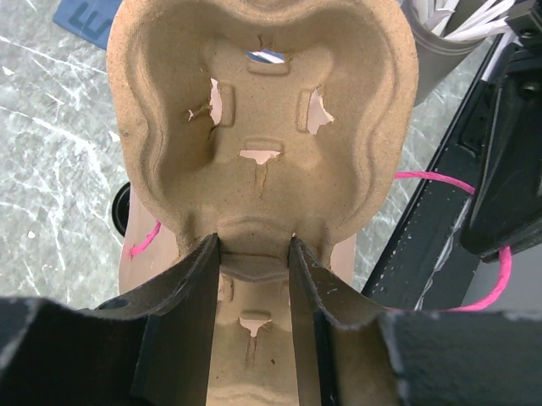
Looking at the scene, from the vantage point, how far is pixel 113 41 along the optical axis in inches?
4.26

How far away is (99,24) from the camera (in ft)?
1.65

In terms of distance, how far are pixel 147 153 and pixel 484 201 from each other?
0.14 meters

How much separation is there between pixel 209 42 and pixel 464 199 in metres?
0.47

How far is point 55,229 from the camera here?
457 mm

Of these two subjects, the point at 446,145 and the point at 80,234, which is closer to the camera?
the point at 80,234

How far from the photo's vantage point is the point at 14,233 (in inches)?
17.87

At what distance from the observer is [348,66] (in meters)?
0.13

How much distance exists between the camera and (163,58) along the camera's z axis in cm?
12.1

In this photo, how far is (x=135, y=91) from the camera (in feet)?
0.38

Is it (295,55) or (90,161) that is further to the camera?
(90,161)

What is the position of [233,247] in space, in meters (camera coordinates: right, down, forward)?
(-0.016, 0.018, 0.145)

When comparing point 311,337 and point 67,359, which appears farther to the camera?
point 311,337

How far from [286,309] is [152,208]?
0.09 metres

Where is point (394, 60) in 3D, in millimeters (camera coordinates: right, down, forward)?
(41, -47, 107)

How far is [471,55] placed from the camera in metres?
0.53

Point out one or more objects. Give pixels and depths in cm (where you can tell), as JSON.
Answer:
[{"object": "bag", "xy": [135, 262]}, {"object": "carrier", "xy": [262, 101], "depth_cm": 15.1}]

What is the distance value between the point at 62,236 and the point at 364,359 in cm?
51.2
